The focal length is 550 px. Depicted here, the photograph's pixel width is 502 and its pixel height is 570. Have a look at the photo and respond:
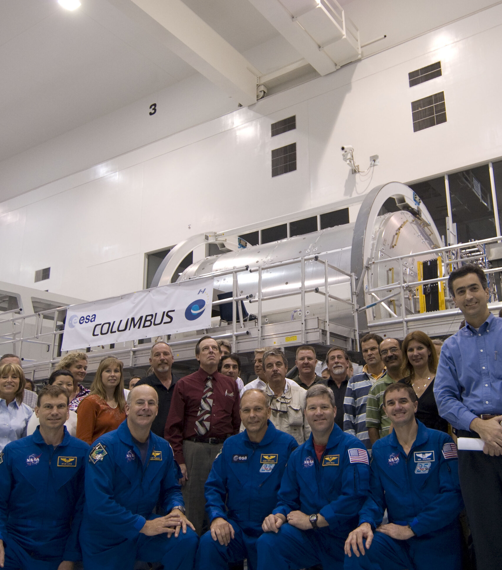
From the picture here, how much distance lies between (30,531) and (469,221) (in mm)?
11237

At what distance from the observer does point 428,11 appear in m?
13.8

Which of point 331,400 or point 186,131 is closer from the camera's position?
point 331,400

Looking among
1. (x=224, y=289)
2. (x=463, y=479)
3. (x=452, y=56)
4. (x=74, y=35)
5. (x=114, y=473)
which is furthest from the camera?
(x=74, y=35)

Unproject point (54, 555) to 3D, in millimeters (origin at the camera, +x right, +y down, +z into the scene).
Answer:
(-1379, 1904, 3814)

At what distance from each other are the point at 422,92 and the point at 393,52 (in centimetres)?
152

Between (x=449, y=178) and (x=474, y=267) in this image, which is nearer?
(x=474, y=267)

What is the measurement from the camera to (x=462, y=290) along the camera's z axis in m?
3.54

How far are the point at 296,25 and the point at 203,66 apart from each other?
116 inches

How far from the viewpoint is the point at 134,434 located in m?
4.09

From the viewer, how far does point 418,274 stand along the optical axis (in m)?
9.29

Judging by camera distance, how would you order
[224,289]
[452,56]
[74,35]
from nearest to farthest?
[224,289] < [452,56] < [74,35]

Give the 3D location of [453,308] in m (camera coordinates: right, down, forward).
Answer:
(3.11, 0.37, 8.44)

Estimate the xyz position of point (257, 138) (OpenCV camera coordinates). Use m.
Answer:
(0.20, -4.25, 15.99)

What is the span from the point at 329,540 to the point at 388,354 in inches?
66.8

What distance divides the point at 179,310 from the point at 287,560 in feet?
18.3

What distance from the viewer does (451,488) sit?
11.8 feet

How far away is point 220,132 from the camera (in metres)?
16.9

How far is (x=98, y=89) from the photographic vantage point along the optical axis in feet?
62.3

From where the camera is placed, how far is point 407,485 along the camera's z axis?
12.2 feet

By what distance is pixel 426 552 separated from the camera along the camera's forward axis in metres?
3.50

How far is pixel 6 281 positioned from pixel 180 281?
48.0 ft

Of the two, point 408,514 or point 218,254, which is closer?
point 408,514
